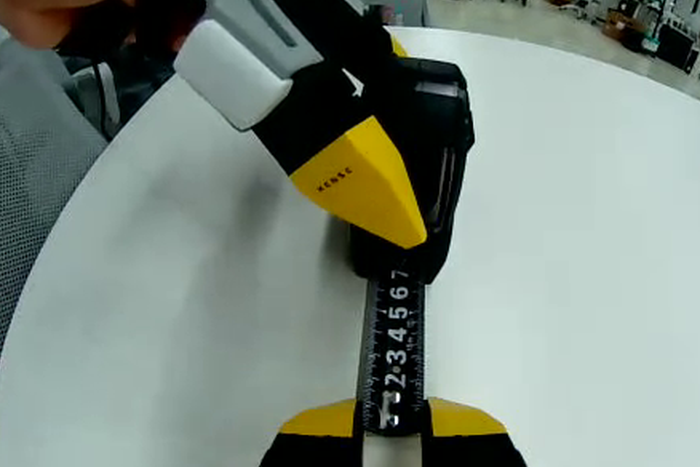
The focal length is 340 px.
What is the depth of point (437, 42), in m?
0.354
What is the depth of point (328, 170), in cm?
9.3
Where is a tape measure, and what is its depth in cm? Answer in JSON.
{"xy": [393, 322], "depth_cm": 13.5}
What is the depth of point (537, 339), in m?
0.144
